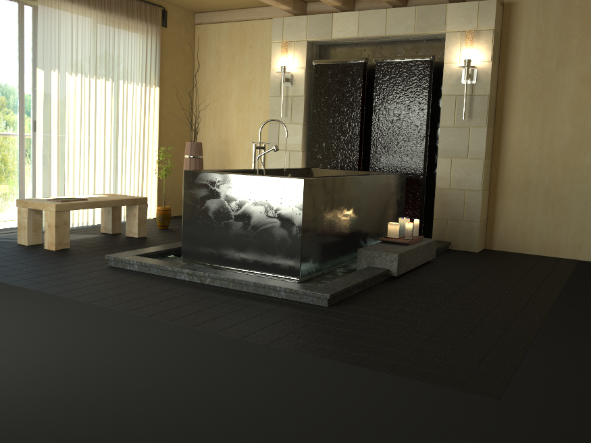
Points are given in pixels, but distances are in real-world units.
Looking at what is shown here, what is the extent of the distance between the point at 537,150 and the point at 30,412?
5.21m

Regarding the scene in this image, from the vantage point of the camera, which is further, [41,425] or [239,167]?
[239,167]

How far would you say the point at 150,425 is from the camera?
80.5 inches

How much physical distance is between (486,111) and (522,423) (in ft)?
13.5

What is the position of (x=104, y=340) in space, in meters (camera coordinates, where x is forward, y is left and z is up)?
(2.88, 0.92, -0.57)

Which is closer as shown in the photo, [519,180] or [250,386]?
[250,386]

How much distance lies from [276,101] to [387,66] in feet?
4.50

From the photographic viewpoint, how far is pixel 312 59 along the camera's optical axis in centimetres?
680

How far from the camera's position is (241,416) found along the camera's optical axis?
215cm

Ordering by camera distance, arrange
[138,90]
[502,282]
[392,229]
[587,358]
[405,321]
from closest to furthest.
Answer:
[587,358], [405,321], [502,282], [392,229], [138,90]

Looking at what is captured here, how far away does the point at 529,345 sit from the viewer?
123 inches

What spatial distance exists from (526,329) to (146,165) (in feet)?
16.7

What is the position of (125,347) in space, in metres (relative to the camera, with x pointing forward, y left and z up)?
(2.80, 0.79, -0.59)

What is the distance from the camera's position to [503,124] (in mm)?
6028

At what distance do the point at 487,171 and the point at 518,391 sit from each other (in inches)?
151

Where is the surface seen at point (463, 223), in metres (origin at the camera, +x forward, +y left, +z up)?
(5.99, -1.66, -0.02)

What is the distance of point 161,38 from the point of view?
7265 mm

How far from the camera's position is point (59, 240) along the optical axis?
5.09 meters

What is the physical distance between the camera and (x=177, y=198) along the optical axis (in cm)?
784

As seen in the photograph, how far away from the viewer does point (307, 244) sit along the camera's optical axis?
4.24 m

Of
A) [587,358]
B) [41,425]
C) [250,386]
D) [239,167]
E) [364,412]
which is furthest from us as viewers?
[239,167]

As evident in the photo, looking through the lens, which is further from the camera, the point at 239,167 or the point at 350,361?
the point at 239,167

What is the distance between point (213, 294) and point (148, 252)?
1.13 meters
